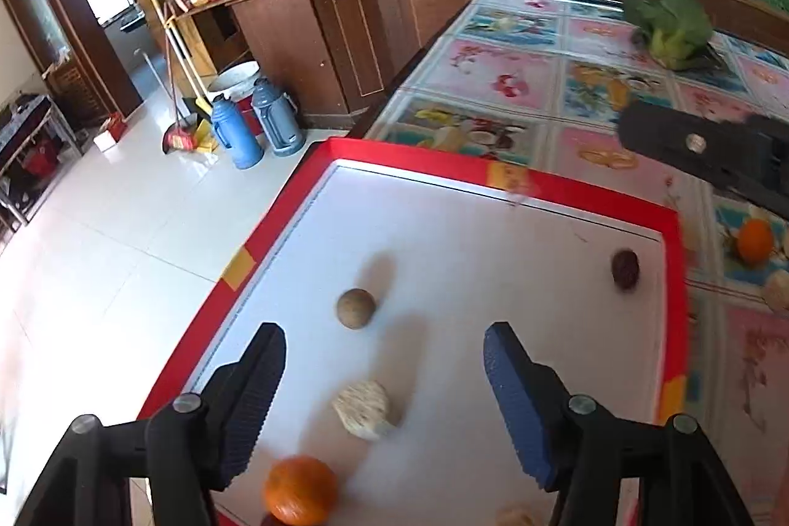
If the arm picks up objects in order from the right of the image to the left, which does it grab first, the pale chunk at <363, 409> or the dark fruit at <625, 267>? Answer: the dark fruit
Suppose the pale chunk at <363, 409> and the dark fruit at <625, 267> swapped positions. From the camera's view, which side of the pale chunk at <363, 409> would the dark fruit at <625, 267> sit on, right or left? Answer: left
